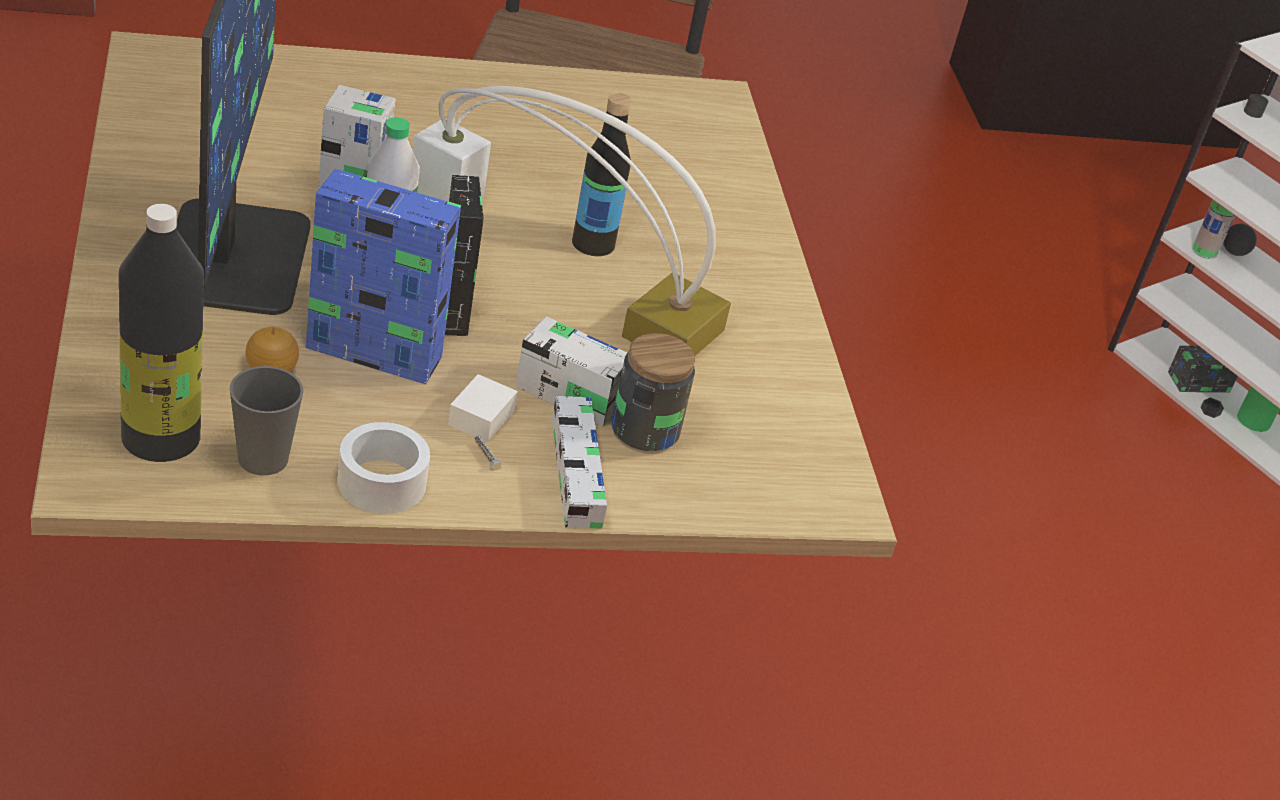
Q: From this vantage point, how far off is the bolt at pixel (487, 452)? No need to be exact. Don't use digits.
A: Two hundred eighteen centimetres
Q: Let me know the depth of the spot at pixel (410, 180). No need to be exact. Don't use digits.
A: Two hundred thirty-five centimetres
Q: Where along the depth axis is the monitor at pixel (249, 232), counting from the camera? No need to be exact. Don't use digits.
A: Two hundred forty-three centimetres
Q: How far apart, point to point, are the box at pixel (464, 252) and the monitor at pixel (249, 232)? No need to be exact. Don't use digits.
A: Thirty-four centimetres
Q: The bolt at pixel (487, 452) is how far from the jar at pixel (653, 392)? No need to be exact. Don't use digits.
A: Twenty-one centimetres
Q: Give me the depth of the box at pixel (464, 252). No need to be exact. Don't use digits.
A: Two hundred twenty-seven centimetres
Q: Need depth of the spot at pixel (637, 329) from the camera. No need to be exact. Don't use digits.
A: Two hundred thirty-nine centimetres
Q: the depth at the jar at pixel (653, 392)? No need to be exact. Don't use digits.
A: Two hundred eighteen centimetres
